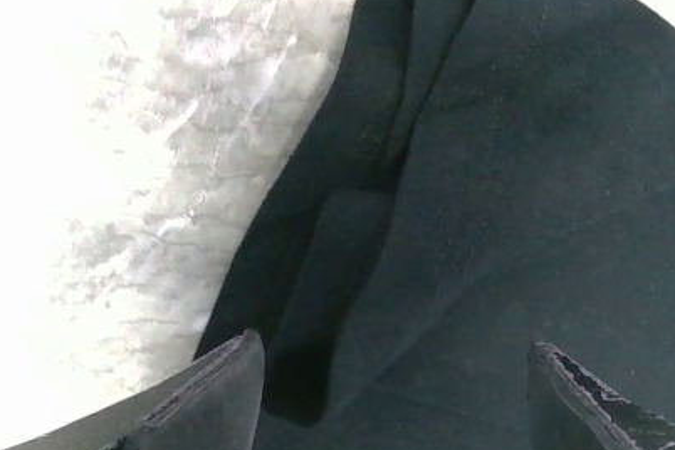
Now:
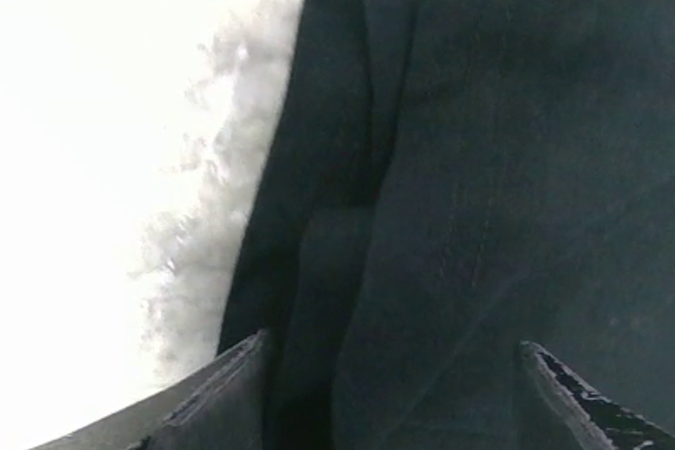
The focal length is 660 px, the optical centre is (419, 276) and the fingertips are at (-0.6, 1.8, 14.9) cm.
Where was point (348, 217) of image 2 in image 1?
[363, 198]
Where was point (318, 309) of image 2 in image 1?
[321, 274]
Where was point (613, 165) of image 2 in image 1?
[584, 193]
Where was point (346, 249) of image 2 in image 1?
[360, 225]
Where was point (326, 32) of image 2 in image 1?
[371, 38]
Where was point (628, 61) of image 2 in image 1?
[607, 112]
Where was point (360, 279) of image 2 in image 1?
[378, 252]
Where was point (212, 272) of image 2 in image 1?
[225, 227]
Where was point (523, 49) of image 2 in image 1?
[526, 86]
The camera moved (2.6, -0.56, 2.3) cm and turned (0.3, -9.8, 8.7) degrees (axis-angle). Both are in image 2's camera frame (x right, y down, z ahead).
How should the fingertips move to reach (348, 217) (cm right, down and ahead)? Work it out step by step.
Same point in image 1: (363, 198)
Lens distortion: small
With the camera's turn undone = (363, 198) rotated by (-0.3, 9.8, -8.7) degrees = (465, 202)
Disparity in x = 465 - 348 = 117 px
Pixels from centre = 465 - 419 = 46 px
Depth = (focal length × move right - pixels from centre × move ahead) / disparity = (660 × 2.6 - 46 × 2.3) / 117 = (1716 - 105.8) / 117 = 1610.2 / 117 = 13.8 cm
Right of the camera = (x - centre x) × depth / focal length = (348 - 419) × 13.8 / 660 = -1.5 cm
Down from the camera = (y - centre y) × depth / focal length = (217 - 276) × 13.8 / 660 = -1.2 cm
Offset = (right, down, depth) - fingertips = (-1.5, -1.2, 13.8) - (-0.6, 1.8, 14.9) = (-0.9, -3.0, -1.1) cm
Would the fingertips close on that exact spot? no
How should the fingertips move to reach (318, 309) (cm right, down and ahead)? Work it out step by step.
Same point in image 1: (321, 274)
Lens distortion: small
With the camera's turn undone = (321, 274) rotated by (-0.3, 9.8, -8.7) degrees = (435, 284)
Disparity in x = 435 - 318 = 117 px
Pixels from centre = 435 - 419 = 16 px
Depth = (focal length × move right - pixels from centre × move ahead) / disparity = (660 × 2.6 - 16 × 2.3) / 117 = (1716 - 36.8) / 117 = 1679.2 / 117 = 14.4 cm
Right of the camera = (x - centre x) × depth / focal length = (318 - 419) × 14.4 / 660 = -2.2 cm
Down from the camera = (y - centre y) × depth / focal length = (309 - 276) × 14.4 / 660 = 0.7 cm
Offset = (right, down, depth) - fingertips = (-2.2, 0.7, 14.4) - (-0.6, 1.8, 14.9) = (-1.6, -1.1, -0.5) cm
Would the fingertips close on that exact spot? maybe
